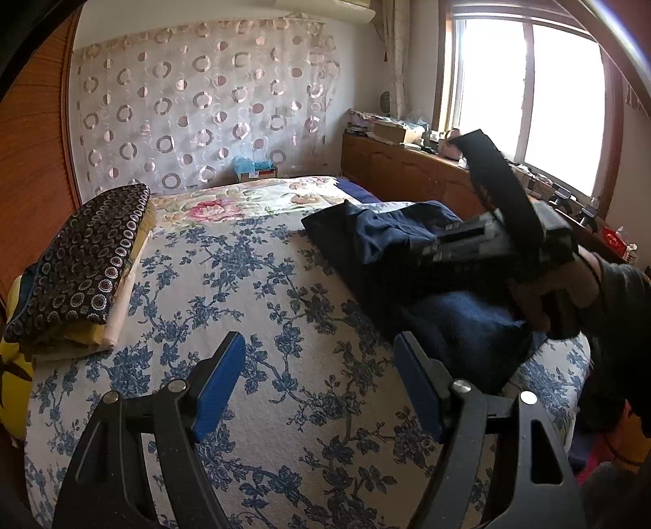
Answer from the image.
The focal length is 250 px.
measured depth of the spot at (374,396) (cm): 16
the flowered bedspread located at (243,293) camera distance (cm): 24
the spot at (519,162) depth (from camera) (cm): 119
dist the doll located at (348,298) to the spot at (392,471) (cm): Not in this picture.
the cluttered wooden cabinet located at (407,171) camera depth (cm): 157
